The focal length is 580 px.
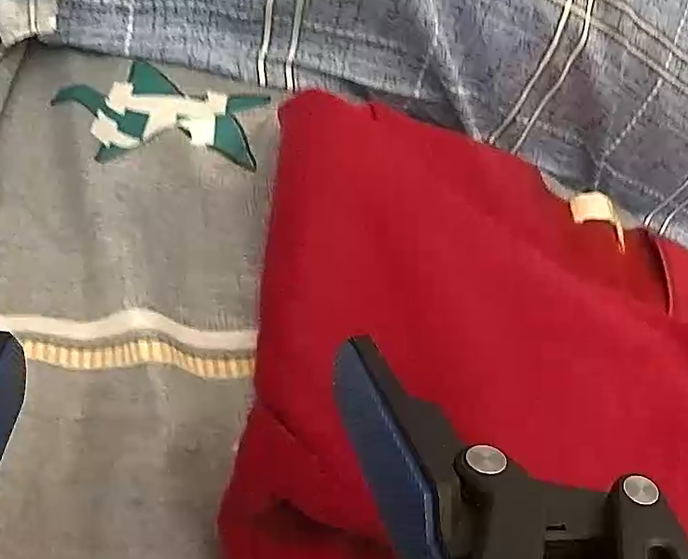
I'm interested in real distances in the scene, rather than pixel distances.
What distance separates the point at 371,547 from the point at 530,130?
0.242 metres

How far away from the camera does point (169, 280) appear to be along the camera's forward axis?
0.593 ft

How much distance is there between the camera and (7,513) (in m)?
0.128

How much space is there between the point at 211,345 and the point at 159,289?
24 millimetres

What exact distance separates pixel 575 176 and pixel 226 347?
0.250 meters

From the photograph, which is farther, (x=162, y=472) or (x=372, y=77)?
(x=372, y=77)

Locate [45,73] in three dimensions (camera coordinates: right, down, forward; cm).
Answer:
(-14.0, -9.9, 23.4)

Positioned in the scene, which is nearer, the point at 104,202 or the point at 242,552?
the point at 242,552

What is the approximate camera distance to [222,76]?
27.2 cm

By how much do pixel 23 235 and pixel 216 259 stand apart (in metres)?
0.070

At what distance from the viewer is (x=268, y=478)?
139 millimetres

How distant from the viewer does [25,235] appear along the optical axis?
0.180m

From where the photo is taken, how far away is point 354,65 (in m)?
0.280

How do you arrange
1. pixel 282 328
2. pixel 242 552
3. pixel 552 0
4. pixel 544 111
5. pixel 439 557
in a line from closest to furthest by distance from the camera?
1. pixel 439 557
2. pixel 242 552
3. pixel 282 328
4. pixel 552 0
5. pixel 544 111

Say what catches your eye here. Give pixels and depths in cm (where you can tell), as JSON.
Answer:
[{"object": "red garment", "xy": [466, 324]}, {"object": "small pale fabric label", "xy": [595, 209], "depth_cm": 29.6}]

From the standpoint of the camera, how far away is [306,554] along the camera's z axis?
13.5 cm

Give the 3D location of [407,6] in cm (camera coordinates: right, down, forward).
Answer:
(3.6, -12.3, 24.6)

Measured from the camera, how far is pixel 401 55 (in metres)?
0.274
